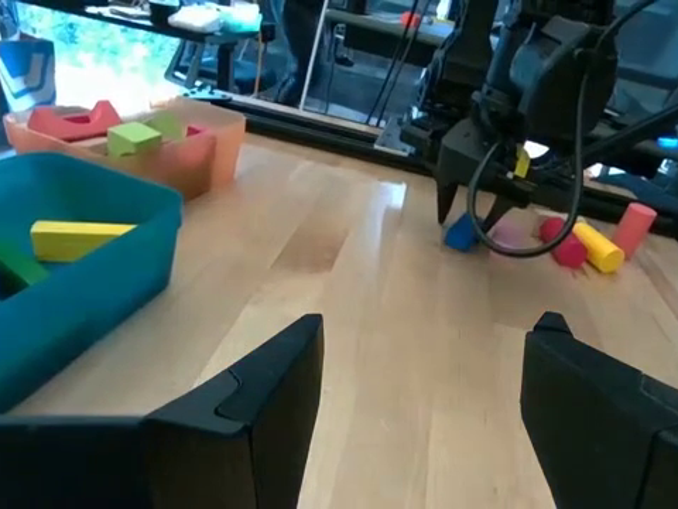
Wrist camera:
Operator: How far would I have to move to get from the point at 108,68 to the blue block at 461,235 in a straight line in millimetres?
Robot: 3406 millimeters
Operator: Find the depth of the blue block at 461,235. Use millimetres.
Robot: 456 millimeters
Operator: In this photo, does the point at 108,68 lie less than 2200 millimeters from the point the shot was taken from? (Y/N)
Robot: N
